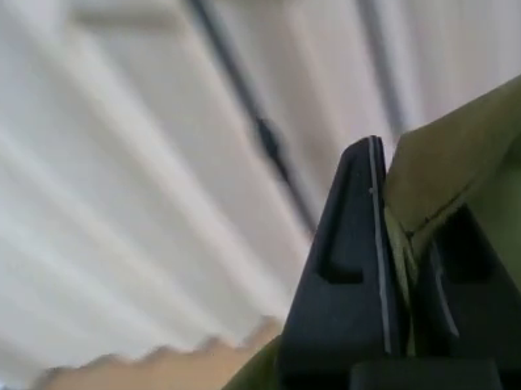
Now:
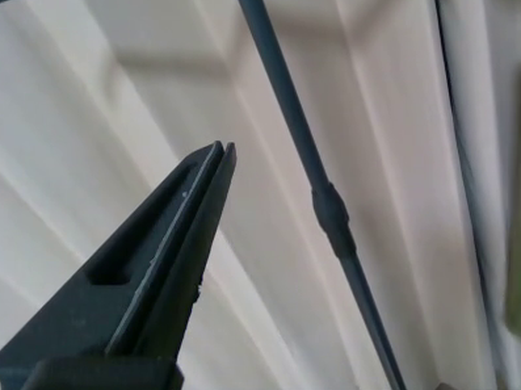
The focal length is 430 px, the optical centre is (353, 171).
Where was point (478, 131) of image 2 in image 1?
[401, 71]
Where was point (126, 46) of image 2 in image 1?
[83, 5]
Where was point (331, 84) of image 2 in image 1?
[268, 32]
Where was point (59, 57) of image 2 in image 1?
[16, 12]
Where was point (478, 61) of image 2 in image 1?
[395, 9]
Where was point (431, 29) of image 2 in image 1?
out of view
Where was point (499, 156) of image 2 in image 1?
[421, 92]
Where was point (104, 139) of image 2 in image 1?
[67, 87]
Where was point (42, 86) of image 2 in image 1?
[3, 39]
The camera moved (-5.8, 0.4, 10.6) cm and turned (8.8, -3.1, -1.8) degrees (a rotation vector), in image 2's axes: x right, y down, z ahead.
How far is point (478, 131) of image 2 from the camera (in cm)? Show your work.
In image 1: (401, 71)
Lens distortion: small
Without the rotation = (401, 71) rotated by (-8.8, 3.1, 1.8) degrees = (425, 140)
Shift in x = 425 − 478 = -53 px
Pixels from centre = 425 − 353 = 72 px
Depth = (focal length × move right − pixels from centre × move ahead) ÷ shift = (430 × (-5.8) − 72 × 10.6) ÷ (-53) = (-2494 − 763.2) ÷ (-53) = -3257.2 ÷ (-53) = 61.5 cm
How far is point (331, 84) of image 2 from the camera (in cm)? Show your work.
In image 1: (268, 32)
Lens distortion: small
Without the rotation = (268, 32) rotated by (-8.8, 3.1, 1.8) degrees = (298, 101)
Shift in x = 298 − 331 = -33 px
Pixels from centre = 298 − 353 = -55 px
Depth = (focal length × move right − pixels from centre × move ahead) ÷ shift = (430 × (-5.8) − (-55) × 10.6) ÷ (-33) = (-2494 − (-583)) ÷ (-33) = -1911 ÷ (-33) = 57.9 cm
